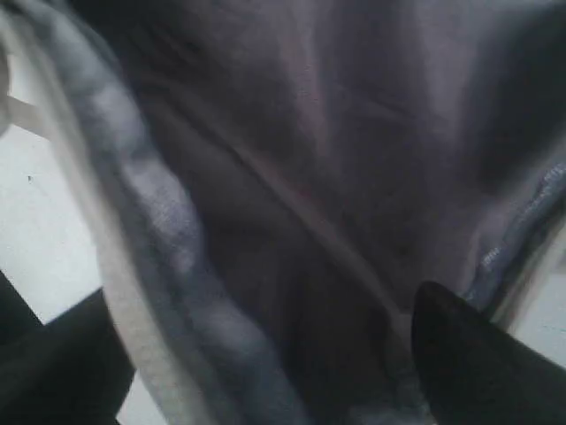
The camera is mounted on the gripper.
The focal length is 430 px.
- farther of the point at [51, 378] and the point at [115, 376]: The point at [115, 376].
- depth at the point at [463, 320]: 0.096 m.
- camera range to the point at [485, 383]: 0.084 m.
